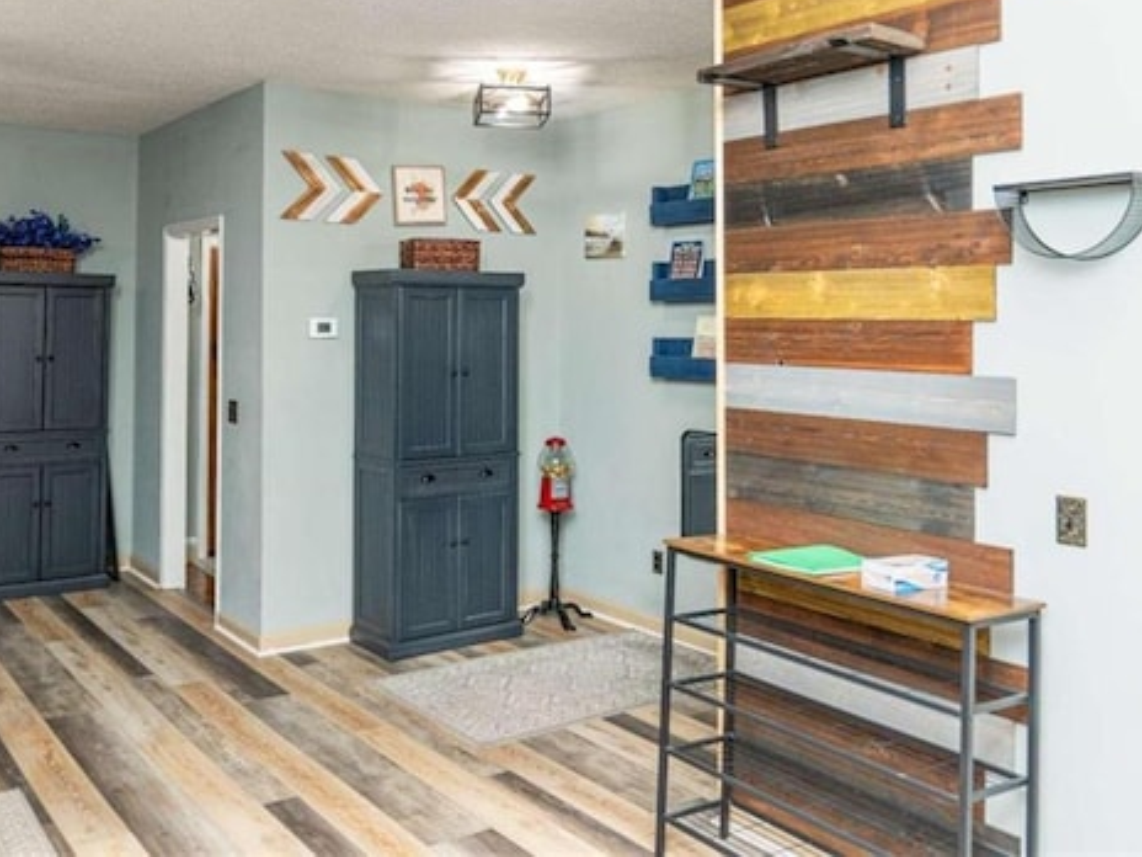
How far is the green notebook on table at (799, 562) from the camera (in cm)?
280.9
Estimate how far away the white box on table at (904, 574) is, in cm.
256.8
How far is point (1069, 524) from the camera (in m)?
2.50
